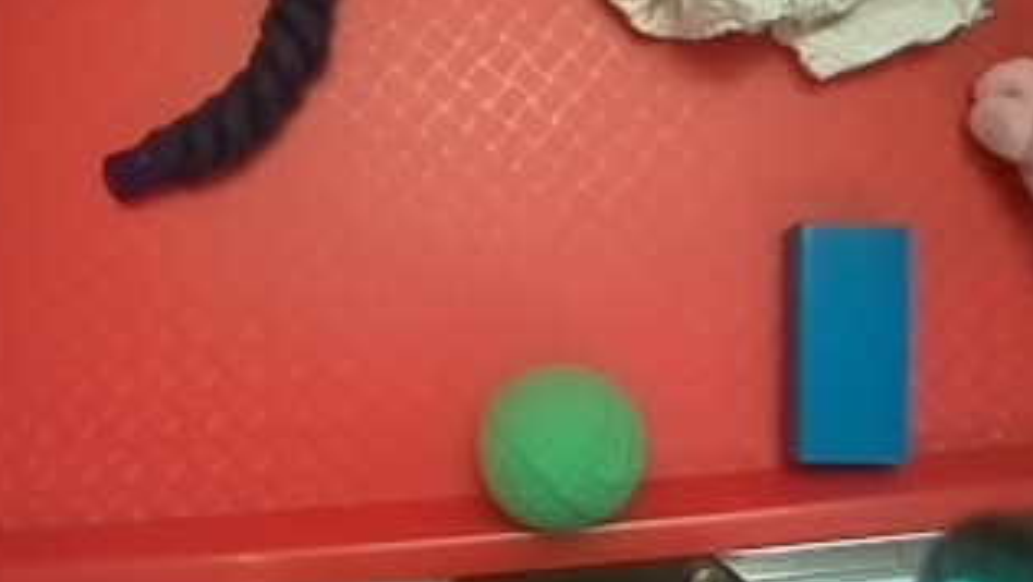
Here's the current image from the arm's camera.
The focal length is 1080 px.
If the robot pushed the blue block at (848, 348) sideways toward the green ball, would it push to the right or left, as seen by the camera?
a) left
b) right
a
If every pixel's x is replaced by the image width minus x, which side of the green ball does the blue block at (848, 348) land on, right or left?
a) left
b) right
a
